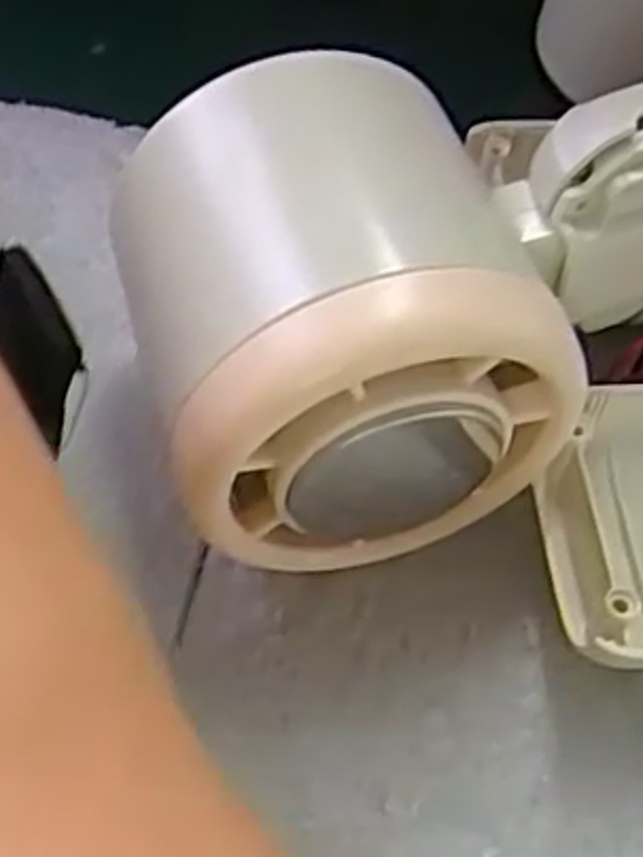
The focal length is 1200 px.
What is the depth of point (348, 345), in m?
0.148
